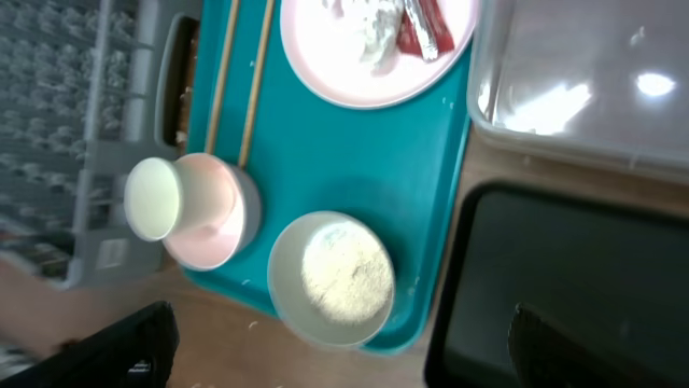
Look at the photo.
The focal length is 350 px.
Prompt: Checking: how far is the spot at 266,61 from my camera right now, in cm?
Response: 37.6 cm

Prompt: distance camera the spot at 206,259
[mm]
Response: 365 mm

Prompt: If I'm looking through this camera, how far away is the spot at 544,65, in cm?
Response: 27.2 cm

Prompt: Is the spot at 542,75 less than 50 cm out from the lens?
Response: yes

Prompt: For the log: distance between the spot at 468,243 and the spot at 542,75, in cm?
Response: 14.7 cm

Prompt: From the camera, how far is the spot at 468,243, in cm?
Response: 30.3 cm

